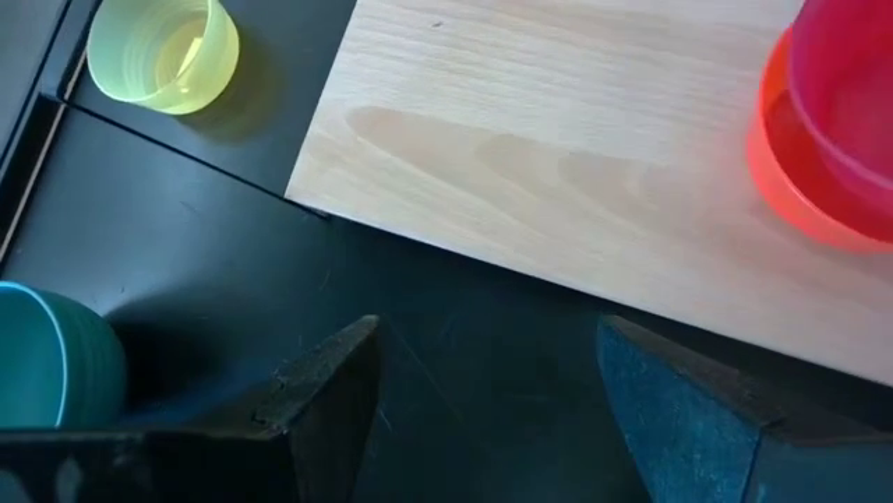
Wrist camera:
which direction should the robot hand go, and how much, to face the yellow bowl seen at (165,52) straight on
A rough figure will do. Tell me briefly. The offset is 26 cm to the left and 9 cm up.
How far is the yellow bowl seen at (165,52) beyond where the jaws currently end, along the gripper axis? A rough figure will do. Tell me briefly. Approximately 34 cm.
